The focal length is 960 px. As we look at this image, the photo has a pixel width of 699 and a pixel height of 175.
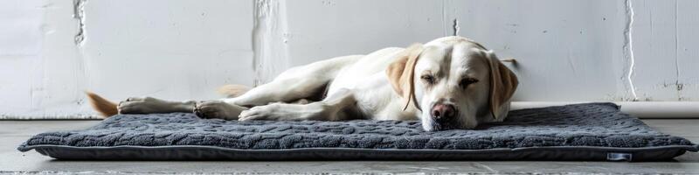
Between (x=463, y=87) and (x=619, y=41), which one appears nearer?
(x=463, y=87)

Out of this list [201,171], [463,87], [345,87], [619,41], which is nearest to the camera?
[201,171]

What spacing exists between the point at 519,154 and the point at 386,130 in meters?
0.49

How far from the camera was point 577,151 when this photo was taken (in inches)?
104

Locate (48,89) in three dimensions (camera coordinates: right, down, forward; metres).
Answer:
(-1.53, 0.01, 4.90)

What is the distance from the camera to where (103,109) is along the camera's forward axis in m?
4.02

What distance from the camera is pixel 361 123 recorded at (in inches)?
130

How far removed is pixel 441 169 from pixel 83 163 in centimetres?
100

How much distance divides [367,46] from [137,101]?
4.19ft

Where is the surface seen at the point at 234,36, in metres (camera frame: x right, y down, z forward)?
(-0.57, -0.25, 4.76)

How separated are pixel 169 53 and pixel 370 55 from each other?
1196 millimetres

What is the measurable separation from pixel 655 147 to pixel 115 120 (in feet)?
6.23

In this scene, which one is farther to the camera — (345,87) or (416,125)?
(345,87)

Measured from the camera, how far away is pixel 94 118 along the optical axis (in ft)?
16.0

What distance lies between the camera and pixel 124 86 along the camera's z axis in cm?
485

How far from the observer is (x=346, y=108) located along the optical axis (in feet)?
12.2

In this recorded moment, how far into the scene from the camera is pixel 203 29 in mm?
4766

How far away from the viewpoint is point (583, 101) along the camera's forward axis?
15.3ft

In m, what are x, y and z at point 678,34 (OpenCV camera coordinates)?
(1.56, -0.25, 4.56)

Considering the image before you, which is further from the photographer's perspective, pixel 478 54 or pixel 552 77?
pixel 552 77

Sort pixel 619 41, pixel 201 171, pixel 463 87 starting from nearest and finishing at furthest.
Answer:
pixel 201 171 < pixel 463 87 < pixel 619 41

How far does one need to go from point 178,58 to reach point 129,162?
7.03ft

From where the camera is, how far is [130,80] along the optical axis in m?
4.84
